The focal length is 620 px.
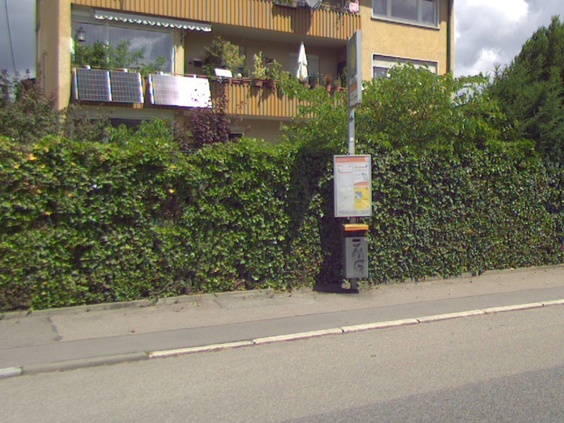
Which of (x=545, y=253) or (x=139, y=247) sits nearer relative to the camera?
(x=139, y=247)

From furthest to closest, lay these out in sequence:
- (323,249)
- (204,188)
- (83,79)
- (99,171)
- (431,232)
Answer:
1. (83,79)
2. (431,232)
3. (323,249)
4. (204,188)
5. (99,171)

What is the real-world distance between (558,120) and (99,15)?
1380 centimetres

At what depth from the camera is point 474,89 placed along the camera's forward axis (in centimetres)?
971

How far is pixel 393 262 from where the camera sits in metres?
9.48

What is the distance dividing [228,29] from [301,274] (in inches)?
567

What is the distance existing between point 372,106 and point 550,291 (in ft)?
13.7

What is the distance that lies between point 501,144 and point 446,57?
1493 centimetres

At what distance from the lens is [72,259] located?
785cm

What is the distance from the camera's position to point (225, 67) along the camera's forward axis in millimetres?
19812

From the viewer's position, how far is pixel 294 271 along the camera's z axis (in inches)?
348

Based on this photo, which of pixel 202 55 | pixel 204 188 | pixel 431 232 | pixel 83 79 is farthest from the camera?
pixel 202 55

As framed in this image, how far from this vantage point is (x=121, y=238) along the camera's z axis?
796cm

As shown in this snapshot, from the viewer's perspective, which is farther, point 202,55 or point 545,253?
point 202,55

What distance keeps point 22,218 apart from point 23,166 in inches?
21.9

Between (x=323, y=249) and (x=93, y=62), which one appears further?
(x=93, y=62)

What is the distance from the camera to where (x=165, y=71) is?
19747 millimetres

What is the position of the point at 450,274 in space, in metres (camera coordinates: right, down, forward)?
(2.66, 0.97, 9.64)

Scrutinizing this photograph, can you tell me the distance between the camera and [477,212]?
9947mm

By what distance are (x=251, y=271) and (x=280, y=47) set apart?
15426 millimetres

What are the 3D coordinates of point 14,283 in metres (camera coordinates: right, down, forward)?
(-2.93, 0.75, 7.54)

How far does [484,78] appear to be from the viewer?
11501 mm

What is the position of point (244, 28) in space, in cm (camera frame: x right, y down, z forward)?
(-125, -596, 2121)
